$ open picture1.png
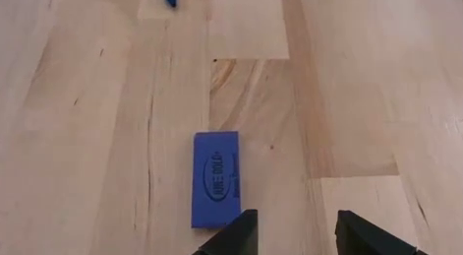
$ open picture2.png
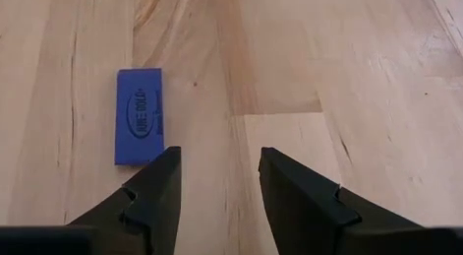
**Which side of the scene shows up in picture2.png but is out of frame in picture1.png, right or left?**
right

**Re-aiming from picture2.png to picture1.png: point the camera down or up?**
up

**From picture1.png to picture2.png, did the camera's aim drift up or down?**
down

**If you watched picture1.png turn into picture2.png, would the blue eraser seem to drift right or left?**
left

